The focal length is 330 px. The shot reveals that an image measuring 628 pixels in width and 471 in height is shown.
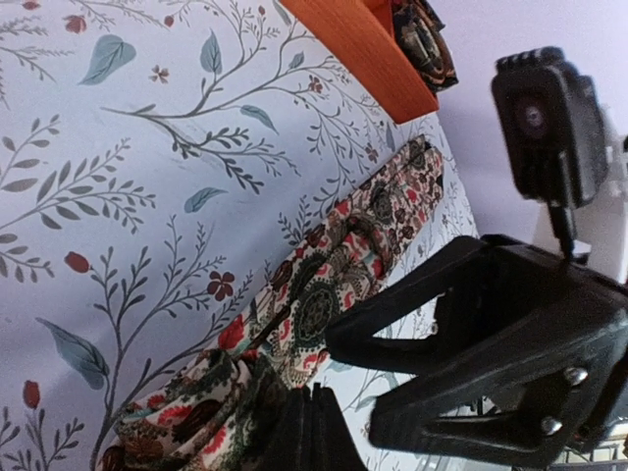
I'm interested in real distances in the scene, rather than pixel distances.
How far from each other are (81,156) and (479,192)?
588 millimetres

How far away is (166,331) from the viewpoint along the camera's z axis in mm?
118

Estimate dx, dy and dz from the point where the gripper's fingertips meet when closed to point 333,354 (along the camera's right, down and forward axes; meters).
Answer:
(0.008, -0.004, 0.029)

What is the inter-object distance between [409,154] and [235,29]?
0.693 feet

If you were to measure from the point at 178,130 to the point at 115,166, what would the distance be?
0.036 m

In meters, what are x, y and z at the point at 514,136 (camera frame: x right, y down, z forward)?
(0.077, -0.036, 0.107)

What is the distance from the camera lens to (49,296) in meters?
0.087

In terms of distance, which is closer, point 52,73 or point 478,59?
point 52,73

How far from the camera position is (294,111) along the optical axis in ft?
0.673

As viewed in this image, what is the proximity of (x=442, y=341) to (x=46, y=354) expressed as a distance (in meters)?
0.158

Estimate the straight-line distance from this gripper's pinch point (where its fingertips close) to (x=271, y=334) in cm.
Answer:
5.5

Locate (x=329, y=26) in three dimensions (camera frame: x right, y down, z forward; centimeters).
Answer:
(1.5, -16.5, 23.5)

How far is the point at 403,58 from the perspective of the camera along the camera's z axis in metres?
0.253

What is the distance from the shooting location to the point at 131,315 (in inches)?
4.29

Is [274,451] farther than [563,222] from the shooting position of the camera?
No

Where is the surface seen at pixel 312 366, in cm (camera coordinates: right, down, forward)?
(0.1, 6.8, 15.9)

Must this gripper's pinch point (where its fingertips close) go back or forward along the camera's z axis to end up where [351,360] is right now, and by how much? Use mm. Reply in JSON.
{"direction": "forward", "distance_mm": 31}

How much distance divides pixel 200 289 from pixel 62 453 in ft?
0.286

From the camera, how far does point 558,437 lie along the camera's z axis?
7.5cm

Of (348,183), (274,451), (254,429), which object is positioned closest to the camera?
(274,451)

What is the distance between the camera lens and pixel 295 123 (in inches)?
7.98

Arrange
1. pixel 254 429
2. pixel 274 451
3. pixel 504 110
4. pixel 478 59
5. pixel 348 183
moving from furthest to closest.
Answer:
pixel 478 59 → pixel 348 183 → pixel 504 110 → pixel 254 429 → pixel 274 451

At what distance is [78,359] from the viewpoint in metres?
0.090

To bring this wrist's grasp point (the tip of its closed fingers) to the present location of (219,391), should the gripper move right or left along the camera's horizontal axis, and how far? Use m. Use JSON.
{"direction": "left", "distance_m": 0.026}

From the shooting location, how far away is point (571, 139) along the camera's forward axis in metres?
0.082

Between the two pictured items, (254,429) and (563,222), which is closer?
(254,429)

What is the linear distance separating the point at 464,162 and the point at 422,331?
1.212 ft
